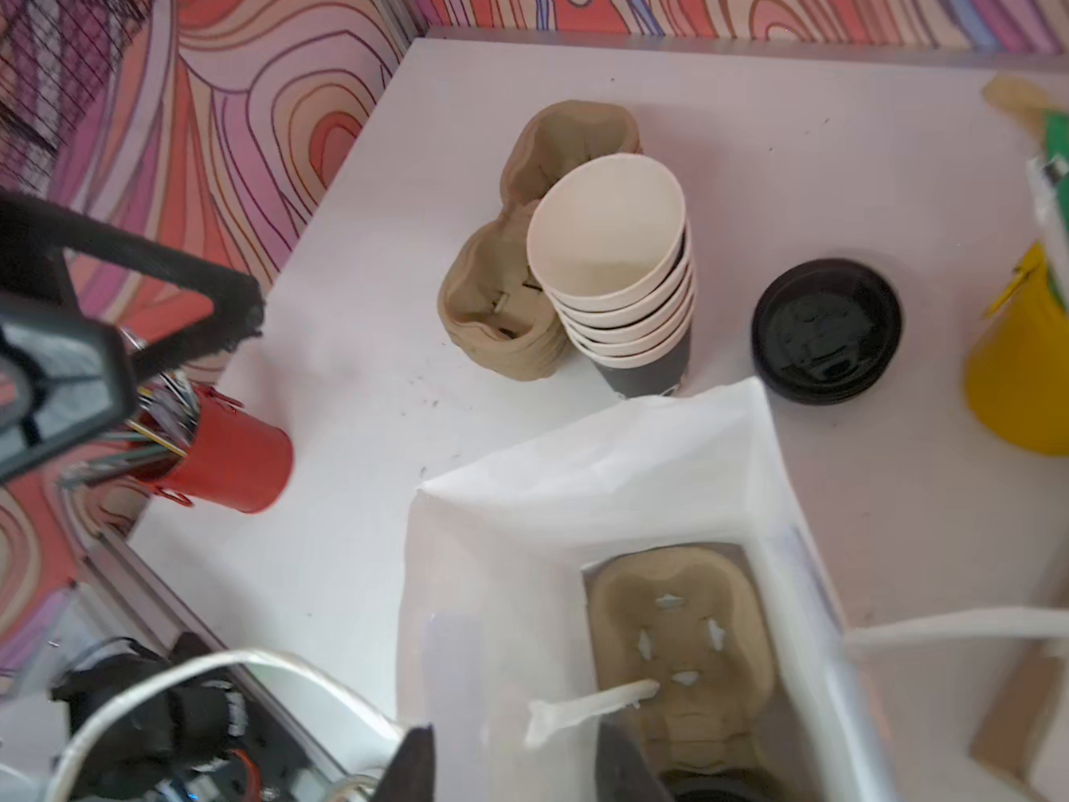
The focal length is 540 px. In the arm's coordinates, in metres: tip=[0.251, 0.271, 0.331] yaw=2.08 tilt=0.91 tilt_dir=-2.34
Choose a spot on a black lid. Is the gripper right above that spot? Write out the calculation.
Black lid: pixel (828, 322)
Where the gripper would land: (669, 709)
Offset right in the picture ≈ 0.137 m
Offset up in the picture ≈ 0.241 m
Picture right, in the arm's axes = (cos(yaw), sin(yaw)) = (cos(2.08), sin(2.08)) = (-0.487, 0.873)
Picture up, in the arm's axes = (-sin(yaw), cos(yaw)) = (-0.873, -0.487)
Move = offset right × picture right + offset up × picture up = 0.137 × (-0.487, 0.873) + 0.241 × (-0.873, -0.487) = (-0.277, 0.002) m
New position = tip + move = (0.251, 0.271) + (-0.277, 0.002) = (-0.026, 0.273) m
Length of the move = √((-0.277)² + 0.002²) = 0.277 m
Lined up (within 0.02 m)? 0.277 ≥ 0.02, so no
